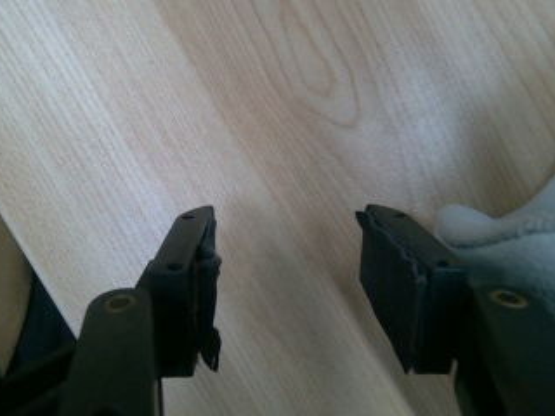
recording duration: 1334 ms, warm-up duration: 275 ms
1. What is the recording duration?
The recording duration is 1334 ms.
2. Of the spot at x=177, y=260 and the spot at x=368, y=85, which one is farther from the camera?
spot at x=368, y=85
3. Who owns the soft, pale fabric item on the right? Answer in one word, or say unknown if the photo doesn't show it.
Unknown
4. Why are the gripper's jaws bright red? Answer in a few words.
They're black, not red.
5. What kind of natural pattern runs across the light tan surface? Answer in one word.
Woodgrain
